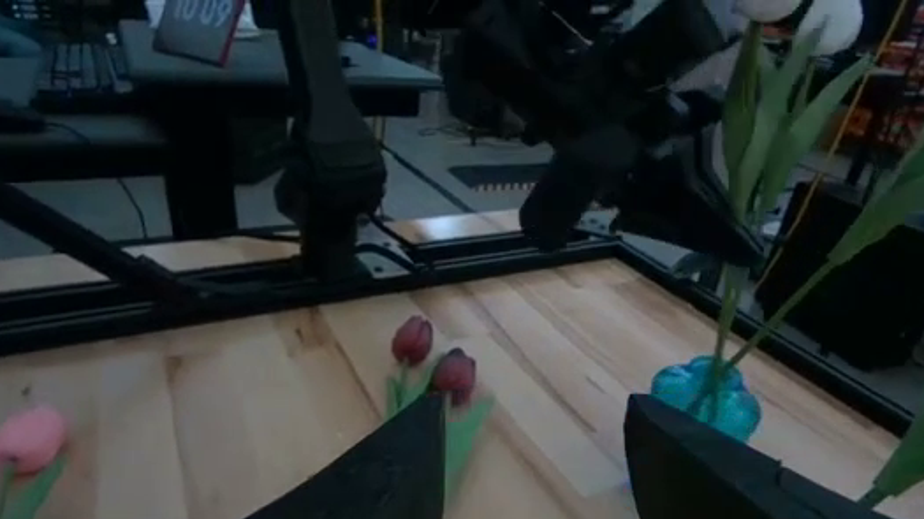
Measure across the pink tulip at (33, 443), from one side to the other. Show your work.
Real size: about 3.6 cm
Opposite edges: (8, 418), (49, 459)
Size in the image = sqrt((49 - 8)^2 + (459 - 418)^2) = 58 px
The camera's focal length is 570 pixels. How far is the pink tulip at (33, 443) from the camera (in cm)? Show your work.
Distance from the camera = focal length * real size / size in the image = 570 * 3.6 / 58 = 35.4 cm
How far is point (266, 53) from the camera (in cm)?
89.6
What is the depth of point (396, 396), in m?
0.44
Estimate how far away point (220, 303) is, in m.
0.51
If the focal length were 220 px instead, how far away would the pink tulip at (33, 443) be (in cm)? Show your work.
Distance from the camera = focal length * real size / size in the image = 220 * 3.6 / 58 = 13.7 cm
